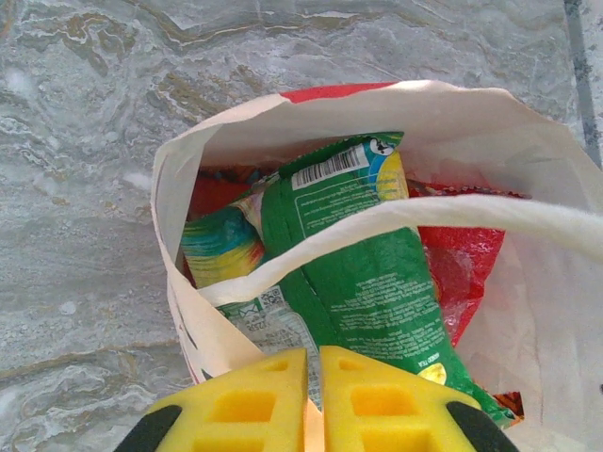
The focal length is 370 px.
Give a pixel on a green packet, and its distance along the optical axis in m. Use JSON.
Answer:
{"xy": [367, 273], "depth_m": 0.144}

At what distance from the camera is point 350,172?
0.15m

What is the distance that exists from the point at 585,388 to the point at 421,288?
10.9 cm

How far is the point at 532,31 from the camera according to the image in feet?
1.79

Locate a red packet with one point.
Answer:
(466, 268)

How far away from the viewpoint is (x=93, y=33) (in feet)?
0.96

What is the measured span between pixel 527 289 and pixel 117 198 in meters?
0.29

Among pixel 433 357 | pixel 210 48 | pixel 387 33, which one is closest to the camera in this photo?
pixel 433 357

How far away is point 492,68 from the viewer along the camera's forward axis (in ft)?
1.65

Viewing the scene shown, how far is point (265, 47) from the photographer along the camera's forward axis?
1.173ft

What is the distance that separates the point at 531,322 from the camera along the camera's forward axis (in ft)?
0.64

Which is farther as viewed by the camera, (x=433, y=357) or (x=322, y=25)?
(x=322, y=25)

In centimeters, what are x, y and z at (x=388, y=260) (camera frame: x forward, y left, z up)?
(14.3, -3.2, -1.3)

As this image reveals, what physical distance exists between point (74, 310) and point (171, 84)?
201mm

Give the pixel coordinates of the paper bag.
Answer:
[180,180]

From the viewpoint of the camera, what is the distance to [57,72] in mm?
281

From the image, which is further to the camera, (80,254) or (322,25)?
(322,25)

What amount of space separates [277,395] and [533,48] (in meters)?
0.66

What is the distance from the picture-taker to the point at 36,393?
0.27 metres

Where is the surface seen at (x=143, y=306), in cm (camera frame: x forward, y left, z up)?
(30.5, 13.5, -6.6)
